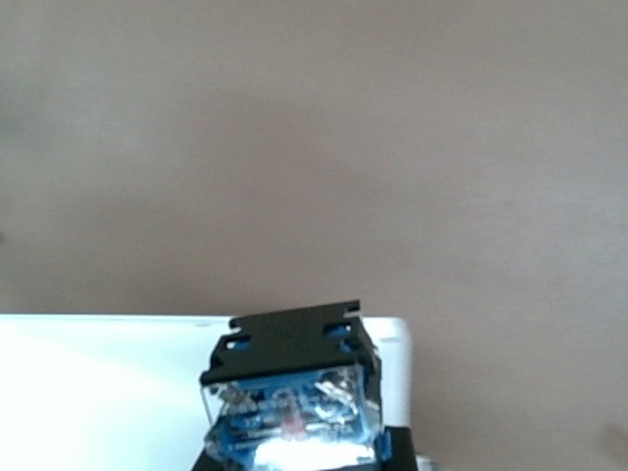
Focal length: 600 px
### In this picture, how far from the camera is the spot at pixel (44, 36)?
~0.568 meters

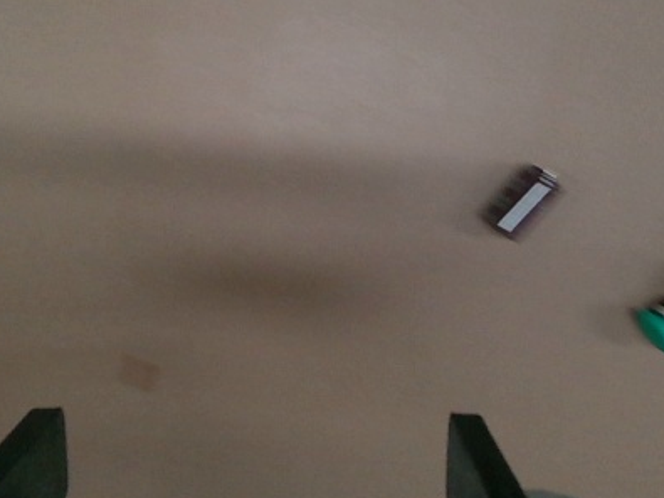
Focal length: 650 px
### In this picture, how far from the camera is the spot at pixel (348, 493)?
~0.536 meters

